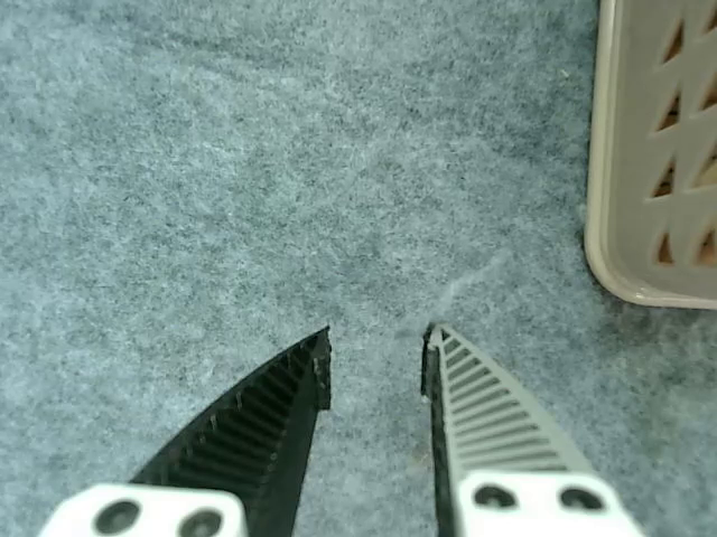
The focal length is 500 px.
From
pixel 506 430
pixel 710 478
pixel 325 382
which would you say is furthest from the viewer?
pixel 710 478

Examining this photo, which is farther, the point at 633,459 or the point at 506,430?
the point at 633,459

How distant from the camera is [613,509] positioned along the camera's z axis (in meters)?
0.07

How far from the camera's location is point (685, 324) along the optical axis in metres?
0.15

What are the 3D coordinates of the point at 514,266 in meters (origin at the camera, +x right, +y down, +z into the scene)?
(0.046, -0.001, 0.147)

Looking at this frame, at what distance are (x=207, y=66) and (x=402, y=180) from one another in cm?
6.7

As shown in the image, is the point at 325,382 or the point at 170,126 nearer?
the point at 325,382

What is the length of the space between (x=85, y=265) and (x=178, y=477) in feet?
0.32

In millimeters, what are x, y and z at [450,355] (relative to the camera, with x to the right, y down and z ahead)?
(21, 20, 115)

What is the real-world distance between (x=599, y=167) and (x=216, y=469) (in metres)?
0.12

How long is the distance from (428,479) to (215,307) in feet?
0.26

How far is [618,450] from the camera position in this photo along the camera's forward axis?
14.5 cm

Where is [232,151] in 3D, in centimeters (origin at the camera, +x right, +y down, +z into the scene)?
(-3.7, -3.5, 15.0)

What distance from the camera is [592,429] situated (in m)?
0.15

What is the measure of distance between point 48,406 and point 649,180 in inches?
6.95

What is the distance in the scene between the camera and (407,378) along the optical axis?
14.8cm

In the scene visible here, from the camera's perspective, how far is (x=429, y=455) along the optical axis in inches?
5.79

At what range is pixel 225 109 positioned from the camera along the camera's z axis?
15.0 cm

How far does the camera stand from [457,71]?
0.15 metres

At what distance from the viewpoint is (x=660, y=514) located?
14.3 centimetres

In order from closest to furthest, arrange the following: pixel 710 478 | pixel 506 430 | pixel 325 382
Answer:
pixel 506 430
pixel 325 382
pixel 710 478

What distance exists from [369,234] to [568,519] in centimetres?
9.5

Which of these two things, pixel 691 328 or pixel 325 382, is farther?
pixel 691 328
